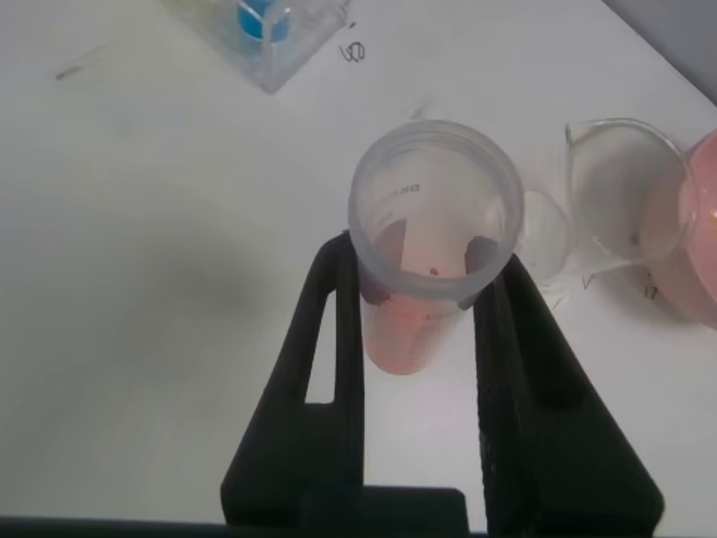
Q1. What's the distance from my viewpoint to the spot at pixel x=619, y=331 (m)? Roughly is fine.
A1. approx. 0.35 meters

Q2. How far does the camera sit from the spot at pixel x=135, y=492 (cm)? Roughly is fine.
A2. approx. 28 centimeters

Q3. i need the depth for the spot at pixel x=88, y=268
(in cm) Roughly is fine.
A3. approx. 29 centimeters

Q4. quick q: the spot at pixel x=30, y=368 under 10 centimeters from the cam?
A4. no

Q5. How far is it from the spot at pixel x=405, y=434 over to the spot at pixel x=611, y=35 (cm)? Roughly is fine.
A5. approx. 36 centimeters

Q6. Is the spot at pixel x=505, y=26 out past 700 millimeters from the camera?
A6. no

